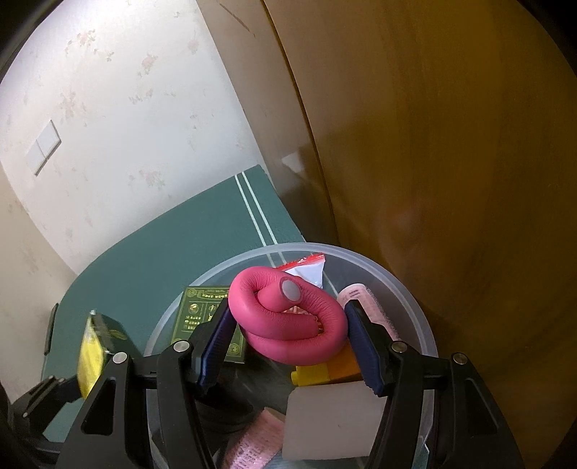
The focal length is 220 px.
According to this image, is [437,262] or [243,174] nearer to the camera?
[437,262]

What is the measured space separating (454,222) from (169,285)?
0.281 metres

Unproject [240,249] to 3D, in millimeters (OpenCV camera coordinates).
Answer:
(-55, 6, 245)

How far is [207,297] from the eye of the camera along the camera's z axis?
0.551 feet

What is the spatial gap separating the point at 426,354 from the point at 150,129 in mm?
640

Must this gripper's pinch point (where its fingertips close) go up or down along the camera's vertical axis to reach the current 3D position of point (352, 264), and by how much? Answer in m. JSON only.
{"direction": "up", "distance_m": 0.022}

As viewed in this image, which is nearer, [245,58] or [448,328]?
[448,328]

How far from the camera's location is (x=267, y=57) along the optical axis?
14.8 centimetres

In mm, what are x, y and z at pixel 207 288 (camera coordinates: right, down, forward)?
(-69, 37, 174)

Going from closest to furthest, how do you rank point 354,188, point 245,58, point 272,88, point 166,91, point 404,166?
point 404,166 < point 354,188 < point 272,88 < point 245,58 < point 166,91

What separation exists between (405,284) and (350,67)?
0.131 metres

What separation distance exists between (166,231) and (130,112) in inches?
15.20

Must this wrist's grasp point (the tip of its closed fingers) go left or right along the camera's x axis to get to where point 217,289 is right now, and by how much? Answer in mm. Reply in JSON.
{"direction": "left", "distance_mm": 60}

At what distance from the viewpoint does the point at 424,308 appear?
117mm

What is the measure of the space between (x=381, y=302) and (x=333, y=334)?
0.190 feet

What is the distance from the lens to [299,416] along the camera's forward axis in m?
0.094

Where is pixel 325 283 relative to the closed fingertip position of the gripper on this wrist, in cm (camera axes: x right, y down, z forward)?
(2.9, -0.3, 5.8)

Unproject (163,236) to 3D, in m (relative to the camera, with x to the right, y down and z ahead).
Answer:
(-0.186, -0.012, 0.289)

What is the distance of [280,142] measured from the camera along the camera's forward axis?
0.941 ft

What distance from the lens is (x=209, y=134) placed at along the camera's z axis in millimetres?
489

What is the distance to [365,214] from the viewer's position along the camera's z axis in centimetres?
14.8

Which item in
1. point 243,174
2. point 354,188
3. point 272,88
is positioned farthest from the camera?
point 243,174

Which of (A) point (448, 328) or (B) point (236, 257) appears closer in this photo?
(A) point (448, 328)

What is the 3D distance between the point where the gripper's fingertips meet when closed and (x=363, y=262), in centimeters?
6.2

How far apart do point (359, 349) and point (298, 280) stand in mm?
47

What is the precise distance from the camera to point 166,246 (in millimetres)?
276

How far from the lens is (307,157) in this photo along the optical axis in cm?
20.8
